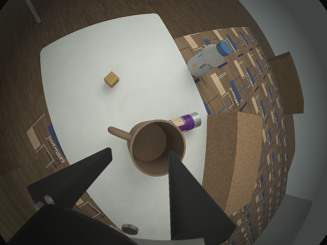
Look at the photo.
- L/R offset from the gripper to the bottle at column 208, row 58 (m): right: 0.11
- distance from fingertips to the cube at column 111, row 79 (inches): 6
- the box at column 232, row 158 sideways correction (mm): right: 156
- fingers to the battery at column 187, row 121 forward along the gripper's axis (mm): 115
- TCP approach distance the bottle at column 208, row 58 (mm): 108
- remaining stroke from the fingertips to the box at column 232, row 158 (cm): 8
